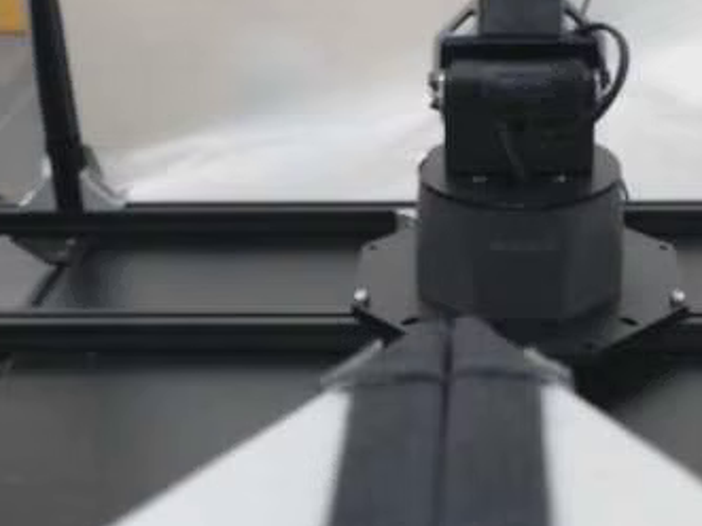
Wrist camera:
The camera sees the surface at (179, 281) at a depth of 35.8in.
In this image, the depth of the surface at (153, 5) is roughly 39.0in.
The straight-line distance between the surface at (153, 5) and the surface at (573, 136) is 15.8in.
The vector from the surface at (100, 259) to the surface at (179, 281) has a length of 2.8in.
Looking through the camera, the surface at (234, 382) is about 30.8in away.
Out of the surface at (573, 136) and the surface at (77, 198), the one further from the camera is the surface at (77, 198).
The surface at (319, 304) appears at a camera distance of 34.2in.
